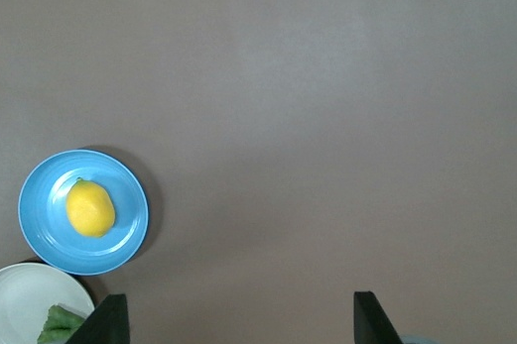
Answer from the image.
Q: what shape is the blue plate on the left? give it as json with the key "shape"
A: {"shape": "round"}
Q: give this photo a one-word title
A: tabletop
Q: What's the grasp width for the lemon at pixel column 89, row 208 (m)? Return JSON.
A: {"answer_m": 0.078}
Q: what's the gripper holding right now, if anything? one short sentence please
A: the gripper is open and isn't holding anything.
